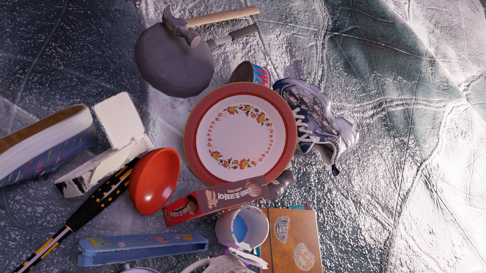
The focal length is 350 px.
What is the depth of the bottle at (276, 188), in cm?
76.8
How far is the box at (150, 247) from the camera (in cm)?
56.3
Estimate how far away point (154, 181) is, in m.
0.588
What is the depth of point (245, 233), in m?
0.578
